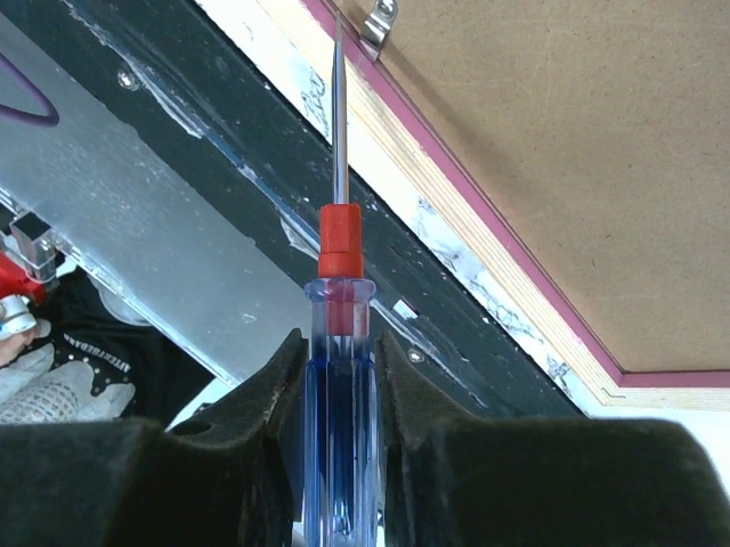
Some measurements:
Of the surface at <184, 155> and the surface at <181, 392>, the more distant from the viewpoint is the surface at <181, 392>.
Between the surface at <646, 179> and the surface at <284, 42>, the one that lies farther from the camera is the surface at <284, 42>.
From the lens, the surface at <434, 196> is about 17cm away.
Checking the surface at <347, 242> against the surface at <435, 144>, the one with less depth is the surface at <347, 242>.
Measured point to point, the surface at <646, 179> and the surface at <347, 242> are 9cm apart.
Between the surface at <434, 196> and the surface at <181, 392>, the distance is 98cm.
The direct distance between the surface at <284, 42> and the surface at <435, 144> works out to 7cm.
